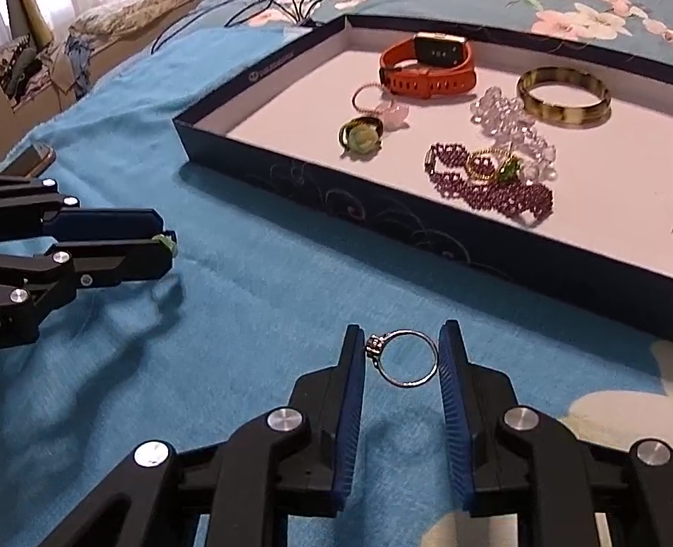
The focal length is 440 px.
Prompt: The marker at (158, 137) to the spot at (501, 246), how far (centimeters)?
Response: I can't spot any marker.

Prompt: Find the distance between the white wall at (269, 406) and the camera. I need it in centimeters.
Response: This photo doesn't show any white wall.

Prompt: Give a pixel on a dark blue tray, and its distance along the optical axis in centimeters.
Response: (611, 290), 13.0 cm

